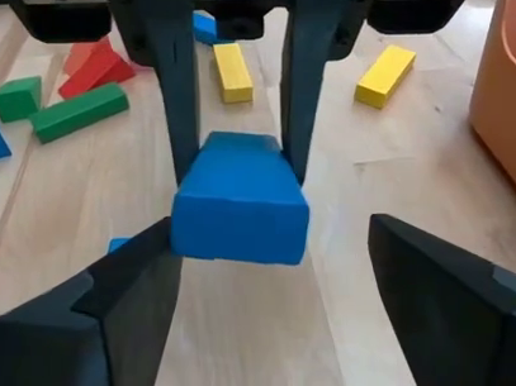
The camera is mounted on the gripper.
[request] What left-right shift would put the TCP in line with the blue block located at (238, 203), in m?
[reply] From here, 0.010 meters to the left.
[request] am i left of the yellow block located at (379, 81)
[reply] yes
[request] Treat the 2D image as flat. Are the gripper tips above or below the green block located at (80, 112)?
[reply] The gripper tips appear below the green block located at (80, 112) in the 2D image.
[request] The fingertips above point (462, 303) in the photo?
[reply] Yes.
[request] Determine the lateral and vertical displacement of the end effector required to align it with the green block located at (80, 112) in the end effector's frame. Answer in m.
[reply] The gripper should go 0.132 meters to the left and 0.021 meters down.
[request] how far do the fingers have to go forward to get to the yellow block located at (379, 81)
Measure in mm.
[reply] 241 millimeters in the pointing direction.
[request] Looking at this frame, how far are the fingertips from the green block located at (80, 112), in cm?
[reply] Estimated at 25.2 centimeters.
